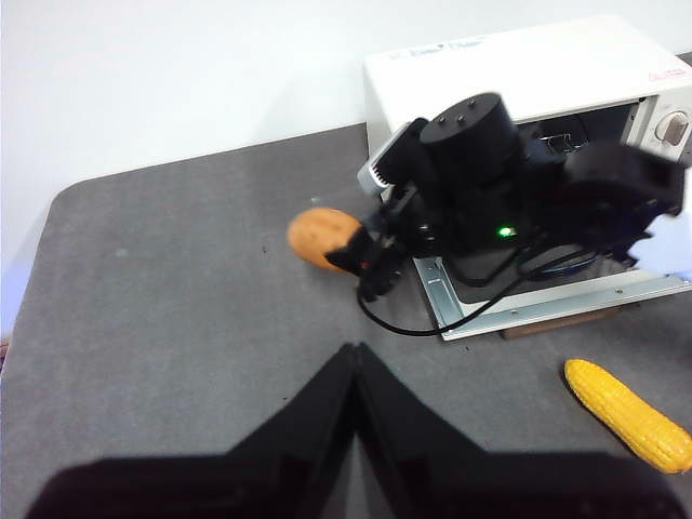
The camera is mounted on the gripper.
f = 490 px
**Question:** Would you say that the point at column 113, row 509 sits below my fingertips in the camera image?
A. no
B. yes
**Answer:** B

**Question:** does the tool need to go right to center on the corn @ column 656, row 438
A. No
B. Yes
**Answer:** B

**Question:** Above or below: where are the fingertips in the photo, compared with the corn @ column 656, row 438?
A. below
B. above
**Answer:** B

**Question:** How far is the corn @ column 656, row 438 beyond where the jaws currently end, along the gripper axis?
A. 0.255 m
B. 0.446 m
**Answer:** A

